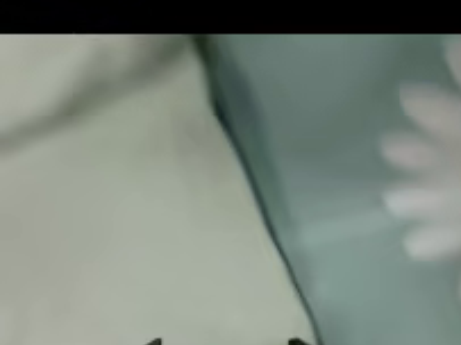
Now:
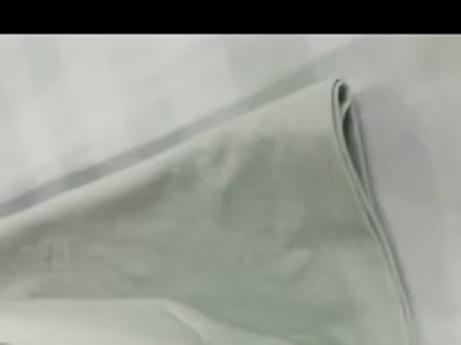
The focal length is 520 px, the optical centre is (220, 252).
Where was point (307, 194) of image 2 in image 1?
out of view
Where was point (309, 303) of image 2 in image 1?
out of view
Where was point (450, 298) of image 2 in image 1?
out of view
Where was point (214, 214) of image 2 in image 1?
out of view
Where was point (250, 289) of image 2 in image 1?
out of view
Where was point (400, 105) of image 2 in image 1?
out of view
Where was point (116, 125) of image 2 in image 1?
out of view
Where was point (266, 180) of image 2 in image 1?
out of view
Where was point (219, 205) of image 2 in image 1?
out of view
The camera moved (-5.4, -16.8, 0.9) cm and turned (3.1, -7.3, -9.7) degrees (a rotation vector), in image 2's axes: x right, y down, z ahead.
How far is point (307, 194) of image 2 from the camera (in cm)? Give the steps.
Match in image 1: out of view, so can't triangulate
Depth by eye ≈ 20.7 cm
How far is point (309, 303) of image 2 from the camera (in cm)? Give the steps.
Match in image 1: out of view, so can't triangulate
Depth by eye ≈ 22.1 cm
